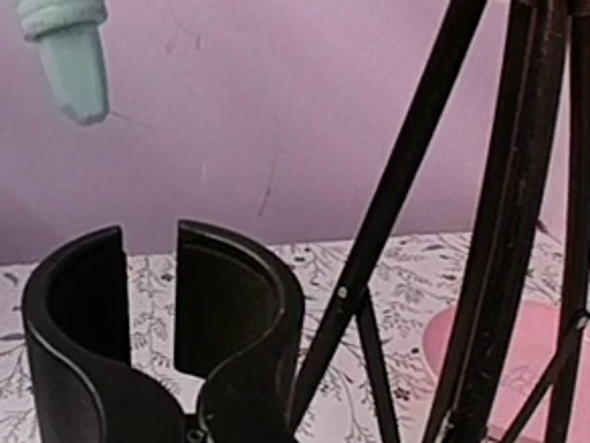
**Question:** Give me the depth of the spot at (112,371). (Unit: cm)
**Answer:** 10.3

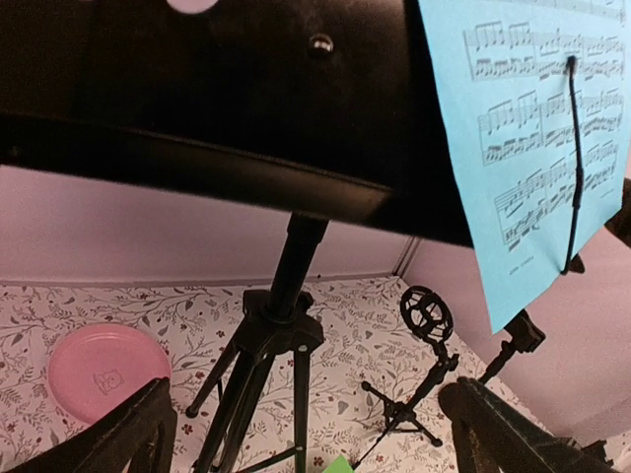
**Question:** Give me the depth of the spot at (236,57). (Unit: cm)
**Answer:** 10.8

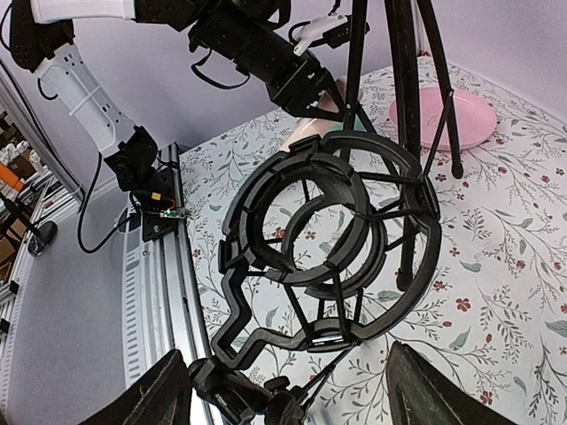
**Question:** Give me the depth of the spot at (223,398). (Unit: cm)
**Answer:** 10.5

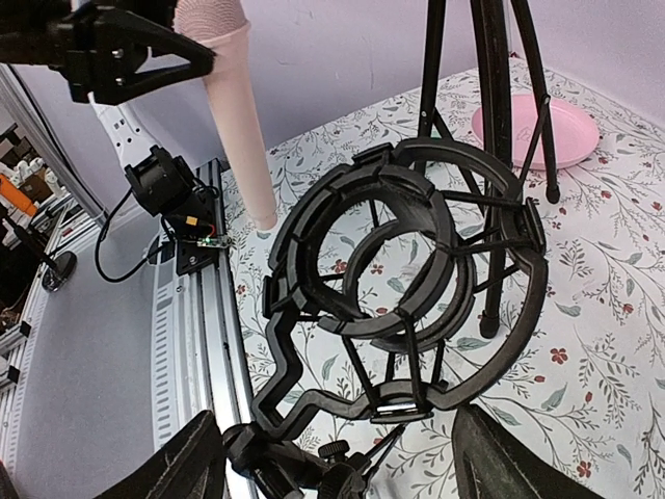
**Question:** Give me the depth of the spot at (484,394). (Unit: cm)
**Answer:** 26.4

